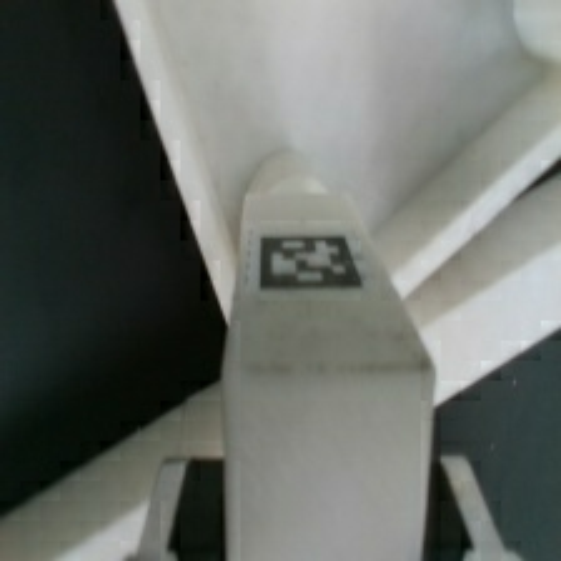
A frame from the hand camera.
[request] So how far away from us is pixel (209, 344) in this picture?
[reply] Looks like 16.6 cm.
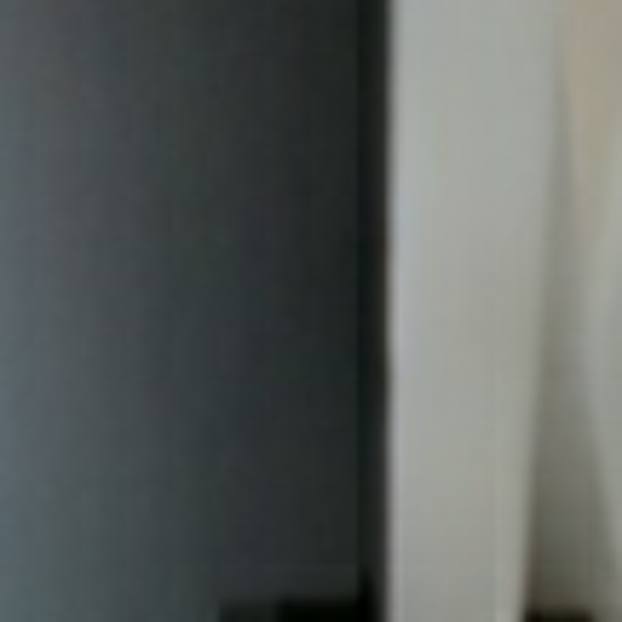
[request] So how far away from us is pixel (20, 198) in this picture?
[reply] Looks like 11.1 cm.
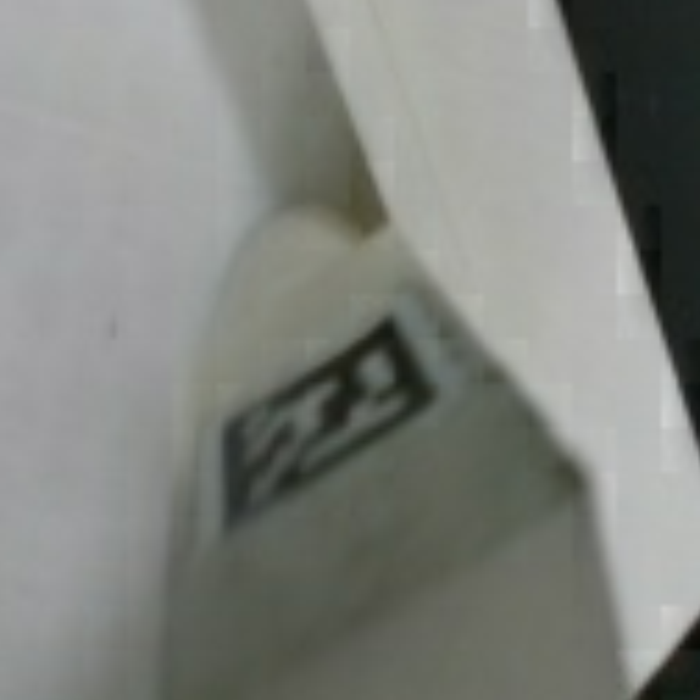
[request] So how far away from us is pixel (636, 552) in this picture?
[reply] Looks like 13.1 cm.
